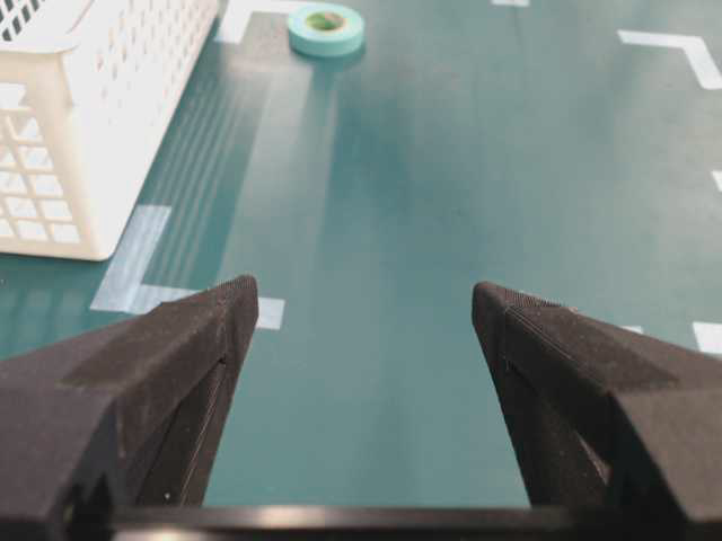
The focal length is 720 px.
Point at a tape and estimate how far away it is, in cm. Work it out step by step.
Pixel: (327, 30)
Opposite edges: (289, 30), (363, 30)
Span in pixels = 363 - 289 = 74 px
Actual span ≈ 5.1 cm
Depth = focal length × actual span / span in pixels = 720 × 5.1 / 74 = 49.6 cm
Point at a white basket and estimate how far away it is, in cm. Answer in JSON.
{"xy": [96, 70], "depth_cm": 28.5}
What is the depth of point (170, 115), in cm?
42.4
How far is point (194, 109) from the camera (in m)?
0.437
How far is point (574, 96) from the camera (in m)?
0.473
